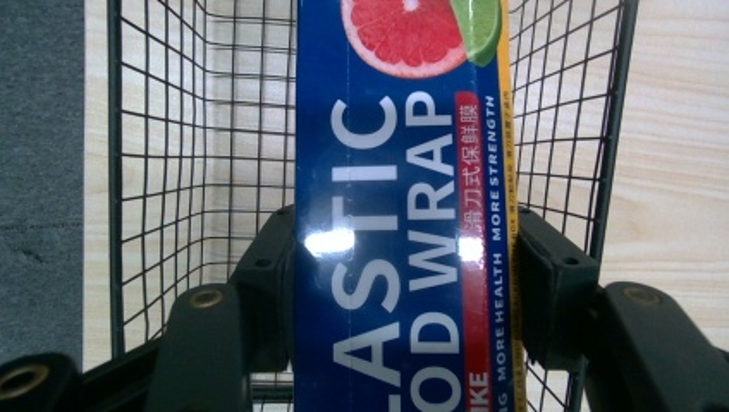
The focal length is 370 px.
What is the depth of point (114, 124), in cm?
10.4
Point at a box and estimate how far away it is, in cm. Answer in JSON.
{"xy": [408, 345], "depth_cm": 6.9}
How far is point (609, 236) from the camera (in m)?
0.202
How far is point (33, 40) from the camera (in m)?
0.737
